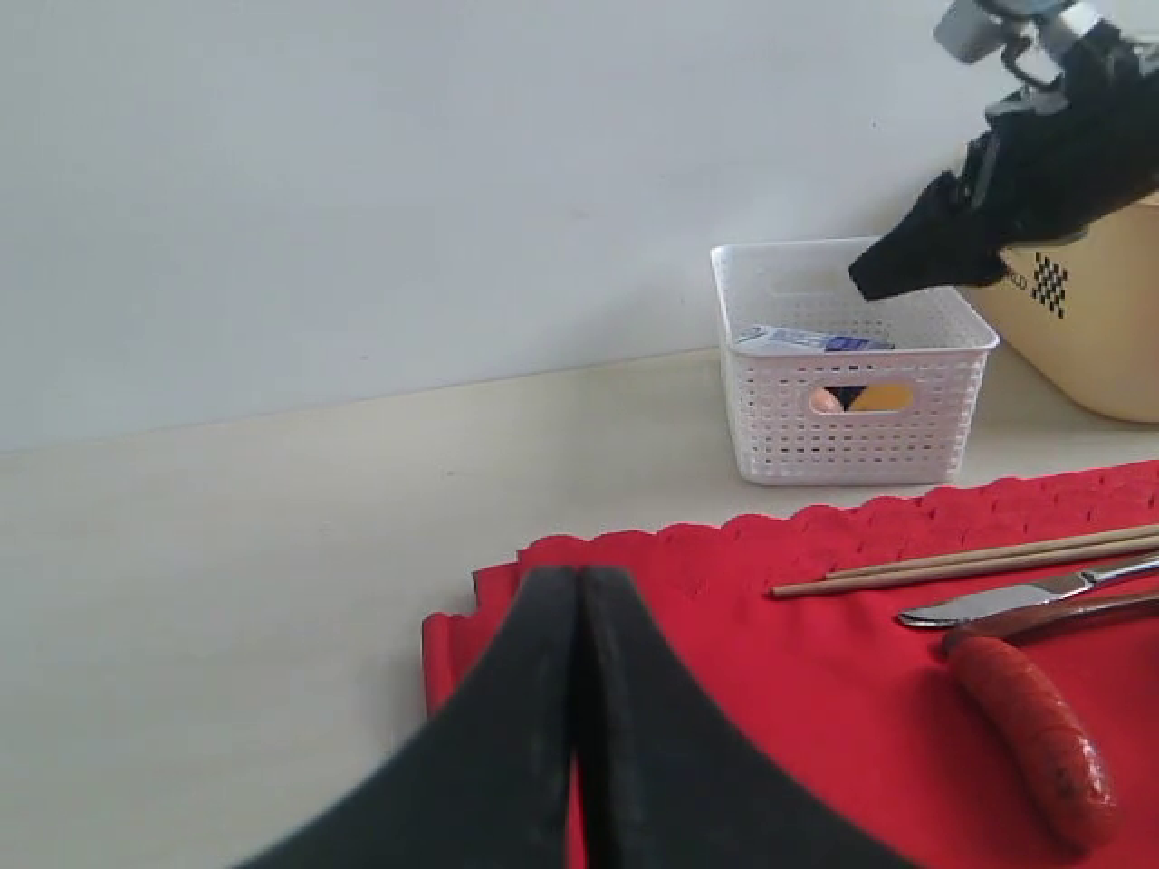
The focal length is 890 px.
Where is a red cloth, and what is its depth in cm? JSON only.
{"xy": [842, 692], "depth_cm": 38.3}
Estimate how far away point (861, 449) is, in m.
0.536
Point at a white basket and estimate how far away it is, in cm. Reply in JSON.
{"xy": [794, 285], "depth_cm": 73.3}
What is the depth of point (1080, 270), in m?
0.632
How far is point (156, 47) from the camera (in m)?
0.575
